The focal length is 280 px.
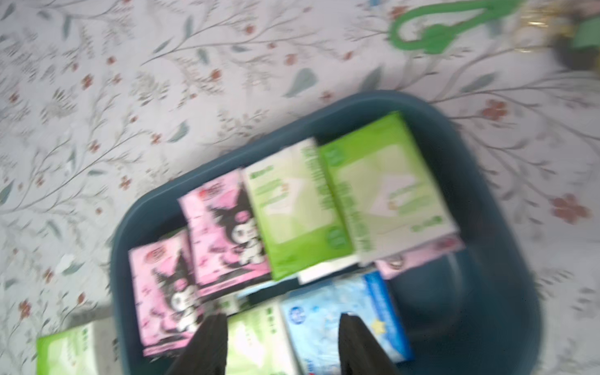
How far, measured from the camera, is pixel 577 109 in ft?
0.653

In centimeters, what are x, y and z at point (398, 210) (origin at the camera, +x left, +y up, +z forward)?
(-5.5, -1.2, 16.0)

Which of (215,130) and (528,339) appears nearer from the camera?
(528,339)

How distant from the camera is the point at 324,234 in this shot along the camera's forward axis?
16.7cm

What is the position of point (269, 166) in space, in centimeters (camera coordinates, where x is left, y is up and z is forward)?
(2.1, 1.4, 18.2)

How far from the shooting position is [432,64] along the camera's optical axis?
22.3 cm

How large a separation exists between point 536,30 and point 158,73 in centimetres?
33.5

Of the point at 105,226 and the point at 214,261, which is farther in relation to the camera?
the point at 105,226

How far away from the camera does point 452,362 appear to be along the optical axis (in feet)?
0.563

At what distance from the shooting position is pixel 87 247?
28.0 centimetres

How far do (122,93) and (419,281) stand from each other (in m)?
0.339

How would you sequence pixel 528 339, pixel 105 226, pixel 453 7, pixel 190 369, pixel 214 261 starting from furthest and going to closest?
pixel 105 226, pixel 453 7, pixel 214 261, pixel 528 339, pixel 190 369

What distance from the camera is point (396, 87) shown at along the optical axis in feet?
0.745

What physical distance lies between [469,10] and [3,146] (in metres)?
0.534

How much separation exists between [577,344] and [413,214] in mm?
137

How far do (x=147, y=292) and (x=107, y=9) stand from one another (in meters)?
0.327

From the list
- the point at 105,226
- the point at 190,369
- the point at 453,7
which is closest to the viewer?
the point at 190,369

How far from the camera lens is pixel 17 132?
0.326m

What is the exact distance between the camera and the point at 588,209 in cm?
19.2

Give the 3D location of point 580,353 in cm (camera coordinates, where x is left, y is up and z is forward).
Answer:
(-17.2, -9.5, 18.6)

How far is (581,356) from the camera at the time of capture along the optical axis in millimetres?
186

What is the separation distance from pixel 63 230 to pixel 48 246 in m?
0.026

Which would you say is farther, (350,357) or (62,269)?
(62,269)
